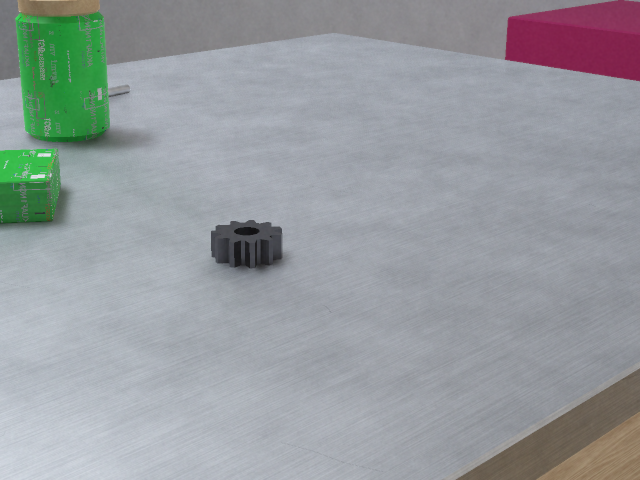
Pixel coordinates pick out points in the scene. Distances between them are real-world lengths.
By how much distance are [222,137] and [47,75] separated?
158mm

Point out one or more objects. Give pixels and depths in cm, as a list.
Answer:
- jar (63, 69): 90.1 cm

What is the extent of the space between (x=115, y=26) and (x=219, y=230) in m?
4.03

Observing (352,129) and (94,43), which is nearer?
(94,43)

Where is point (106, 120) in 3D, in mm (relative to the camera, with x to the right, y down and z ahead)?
(-188, -105, 944)

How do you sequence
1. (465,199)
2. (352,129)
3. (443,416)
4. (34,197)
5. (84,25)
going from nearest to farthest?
(443,416)
(34,197)
(465,199)
(84,25)
(352,129)

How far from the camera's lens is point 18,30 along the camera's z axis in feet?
2.97

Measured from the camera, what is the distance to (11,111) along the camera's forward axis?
3.403 feet

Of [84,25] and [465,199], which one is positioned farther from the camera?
[84,25]

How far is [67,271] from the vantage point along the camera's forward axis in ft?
2.09

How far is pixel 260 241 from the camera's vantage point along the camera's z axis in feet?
2.12

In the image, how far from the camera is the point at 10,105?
1062 millimetres

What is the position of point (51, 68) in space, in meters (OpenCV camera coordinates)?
(-0.226, -0.144, 0.899)

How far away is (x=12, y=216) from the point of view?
2.354ft

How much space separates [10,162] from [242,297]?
0.25 m

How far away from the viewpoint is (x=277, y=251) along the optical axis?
656 mm

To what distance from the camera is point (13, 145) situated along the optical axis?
914 mm

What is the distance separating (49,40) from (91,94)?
5.8cm
